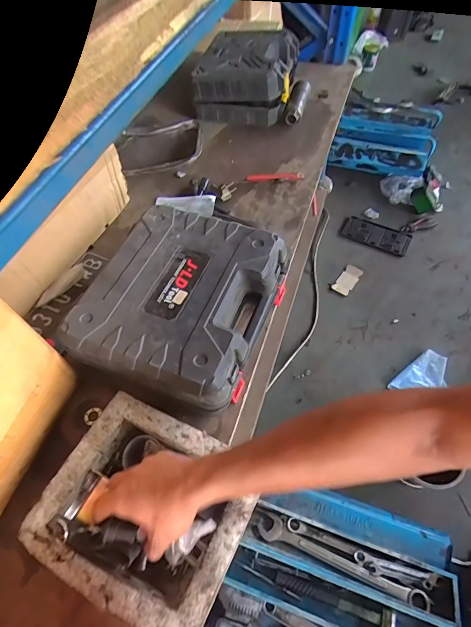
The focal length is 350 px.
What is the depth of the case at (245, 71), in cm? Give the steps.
Opposite edges: (191, 77), (293, 77)
Actual size ≈ 27.4 cm
Size in pixels = 293 − 191 = 102 px
Distance = focal length × actual size ÷ size in pixels = 350 × 27.4 ÷ 102 = 94.0 cm
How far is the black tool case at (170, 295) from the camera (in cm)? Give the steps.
Opposite edges: (67, 312), (240, 380)
Actual size ≈ 31.6 cm
Size in pixels = √((240 − 67)² + (380 − 312)²) = 186 px
Distance = focal length × actual size ÷ size in pixels = 350 × 31.6 ÷ 186 = 59.5 cm
